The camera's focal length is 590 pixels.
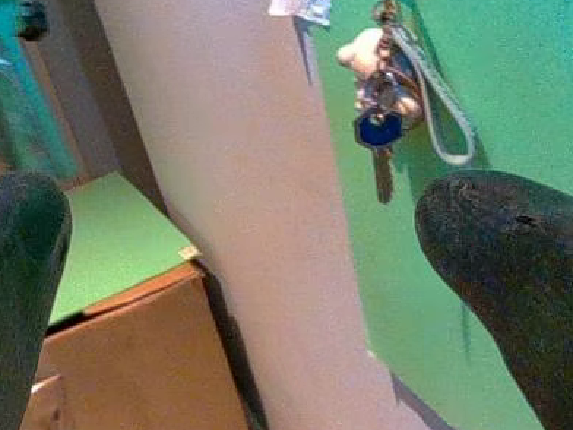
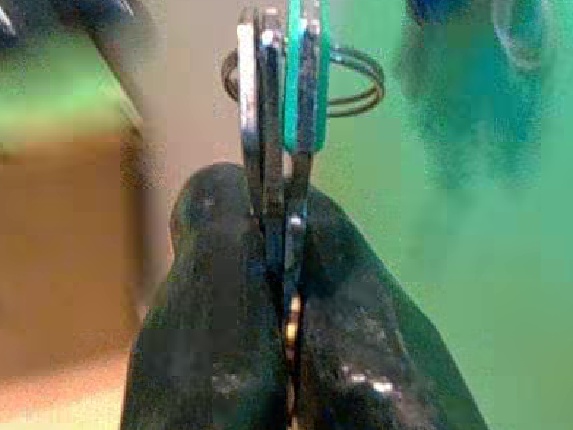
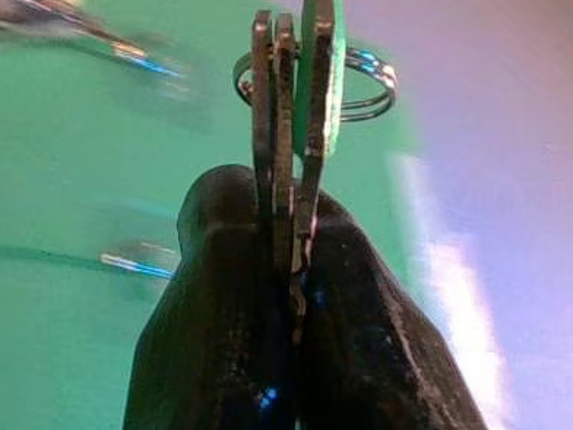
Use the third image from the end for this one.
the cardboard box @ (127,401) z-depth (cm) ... 85.9
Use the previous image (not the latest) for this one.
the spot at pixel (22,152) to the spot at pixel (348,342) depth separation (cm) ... 66.7
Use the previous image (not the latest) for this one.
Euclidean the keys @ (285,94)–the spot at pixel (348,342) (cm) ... 2.7
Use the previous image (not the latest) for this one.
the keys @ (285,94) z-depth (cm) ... 6.5
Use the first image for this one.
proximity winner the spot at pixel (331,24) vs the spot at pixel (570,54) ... spot at pixel (570,54)
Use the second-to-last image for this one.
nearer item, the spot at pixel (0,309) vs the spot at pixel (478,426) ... spot at pixel (478,426)
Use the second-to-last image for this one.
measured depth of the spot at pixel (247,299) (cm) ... 6.6
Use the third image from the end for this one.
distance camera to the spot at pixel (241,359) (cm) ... 95.9
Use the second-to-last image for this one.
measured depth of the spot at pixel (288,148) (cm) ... 6.7
